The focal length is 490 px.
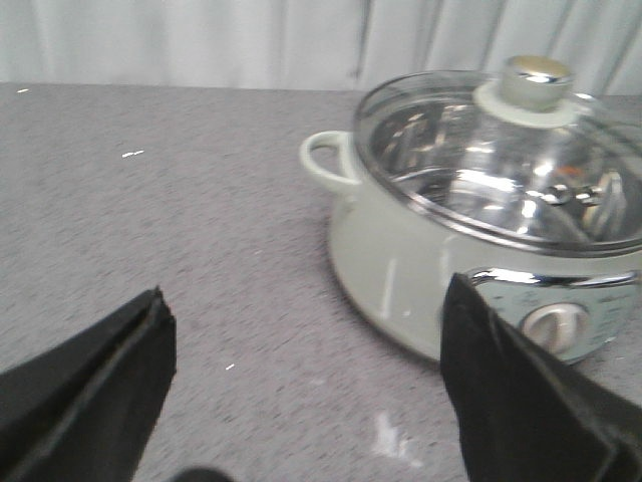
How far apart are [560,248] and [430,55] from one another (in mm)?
513

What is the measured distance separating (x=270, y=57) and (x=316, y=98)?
85 millimetres

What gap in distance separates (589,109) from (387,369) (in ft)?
0.877

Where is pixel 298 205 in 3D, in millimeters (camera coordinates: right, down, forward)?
(-24, -14, 510)

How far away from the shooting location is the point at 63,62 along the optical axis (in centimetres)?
65.8

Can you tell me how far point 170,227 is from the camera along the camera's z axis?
469 mm

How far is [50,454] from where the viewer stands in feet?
0.220

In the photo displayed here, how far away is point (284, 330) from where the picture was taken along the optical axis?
1.260ft

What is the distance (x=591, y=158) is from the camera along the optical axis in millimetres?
401

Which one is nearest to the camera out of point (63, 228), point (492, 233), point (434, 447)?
point (492, 233)

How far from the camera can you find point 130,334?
91 mm

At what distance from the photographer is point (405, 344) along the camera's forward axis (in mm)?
354

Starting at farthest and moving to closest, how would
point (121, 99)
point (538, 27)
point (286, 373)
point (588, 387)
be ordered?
point (538, 27) > point (121, 99) > point (286, 373) > point (588, 387)

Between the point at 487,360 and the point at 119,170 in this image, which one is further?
the point at 119,170

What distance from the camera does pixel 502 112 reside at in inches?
13.02

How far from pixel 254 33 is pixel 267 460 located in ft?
1.766

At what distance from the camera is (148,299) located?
10.1 centimetres

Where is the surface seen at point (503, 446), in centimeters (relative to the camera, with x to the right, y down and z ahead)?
(3.2, 4.0, 8.7)

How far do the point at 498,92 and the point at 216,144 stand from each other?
35.2 centimetres

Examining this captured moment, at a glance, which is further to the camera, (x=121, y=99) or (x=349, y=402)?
(x=121, y=99)

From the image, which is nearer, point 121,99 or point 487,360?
point 487,360

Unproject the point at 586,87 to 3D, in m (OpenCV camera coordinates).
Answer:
(0.426, -0.211, 0.800)

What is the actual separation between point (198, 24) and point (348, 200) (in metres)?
0.427
